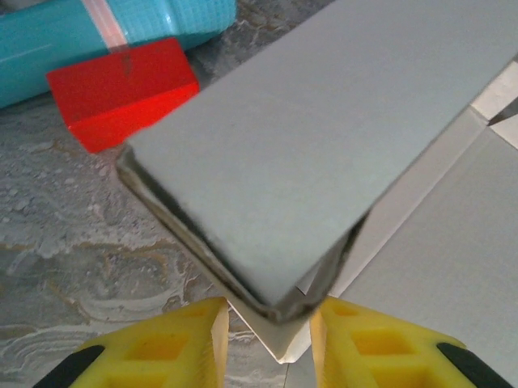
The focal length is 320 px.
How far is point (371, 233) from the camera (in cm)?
17.2
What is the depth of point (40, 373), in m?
0.131
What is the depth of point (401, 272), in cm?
16.8
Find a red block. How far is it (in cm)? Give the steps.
Location: (110, 96)
Edges: (63, 115), (191, 70)
Size in pixels = sqrt((191 - 63)^2 + (115 - 70)^2) = 136 px
Actual size: about 5.9 cm
Distance from the camera = focal length * actual size / size in pixels = 320 * 5.9 / 136 = 13.9 cm
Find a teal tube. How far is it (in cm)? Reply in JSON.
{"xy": [51, 35], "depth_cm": 13.7}
